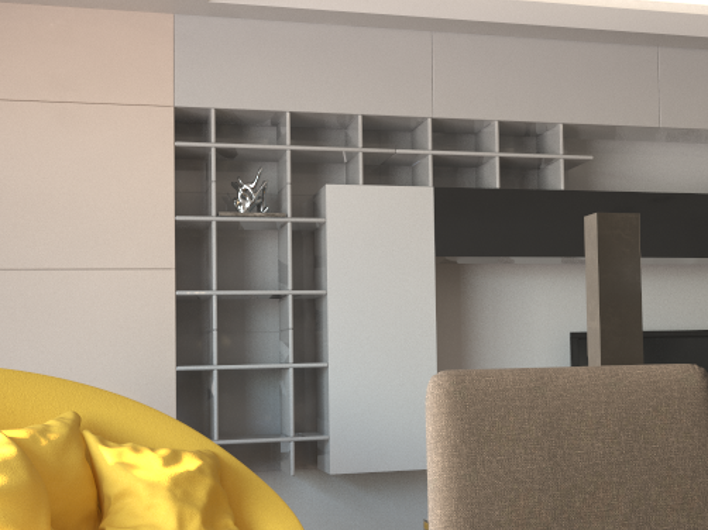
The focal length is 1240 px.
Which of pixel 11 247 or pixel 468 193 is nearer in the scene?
pixel 11 247

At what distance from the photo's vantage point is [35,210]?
5.38 m

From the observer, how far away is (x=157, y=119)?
5503 mm

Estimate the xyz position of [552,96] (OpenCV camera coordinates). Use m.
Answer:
(0.94, -0.80, 5.83)

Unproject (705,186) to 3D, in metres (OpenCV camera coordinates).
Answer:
(1.84, -0.42, 6.35)

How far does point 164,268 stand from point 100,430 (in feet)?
4.42

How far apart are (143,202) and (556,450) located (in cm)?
421

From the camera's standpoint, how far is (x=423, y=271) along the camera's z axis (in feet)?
18.5

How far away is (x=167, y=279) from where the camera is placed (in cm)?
545

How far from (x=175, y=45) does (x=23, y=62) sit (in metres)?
0.61

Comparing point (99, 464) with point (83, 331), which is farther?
point (83, 331)

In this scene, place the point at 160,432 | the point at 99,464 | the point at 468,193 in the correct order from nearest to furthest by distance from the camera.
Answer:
1. the point at 99,464
2. the point at 160,432
3. the point at 468,193

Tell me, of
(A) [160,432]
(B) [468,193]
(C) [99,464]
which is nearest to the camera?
(C) [99,464]

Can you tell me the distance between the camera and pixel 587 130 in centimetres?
601

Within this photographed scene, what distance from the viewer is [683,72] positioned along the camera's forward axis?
597 cm

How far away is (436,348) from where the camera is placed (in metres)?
5.63

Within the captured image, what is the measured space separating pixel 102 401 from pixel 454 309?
2217 millimetres

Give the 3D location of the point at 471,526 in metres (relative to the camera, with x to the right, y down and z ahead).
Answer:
(0.13, 0.29, 1.39)

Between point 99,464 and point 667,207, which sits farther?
point 667,207

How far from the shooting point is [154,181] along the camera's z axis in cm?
548

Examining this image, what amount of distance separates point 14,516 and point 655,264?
3819 millimetres

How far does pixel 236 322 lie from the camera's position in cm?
585

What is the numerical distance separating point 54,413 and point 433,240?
208 cm
